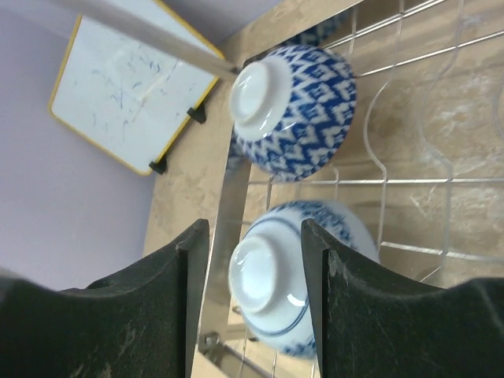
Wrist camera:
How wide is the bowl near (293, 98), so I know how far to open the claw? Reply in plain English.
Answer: 0.096 meters wide.
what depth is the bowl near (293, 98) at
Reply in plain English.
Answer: Roughly 0.219 meters from the viewpoint.
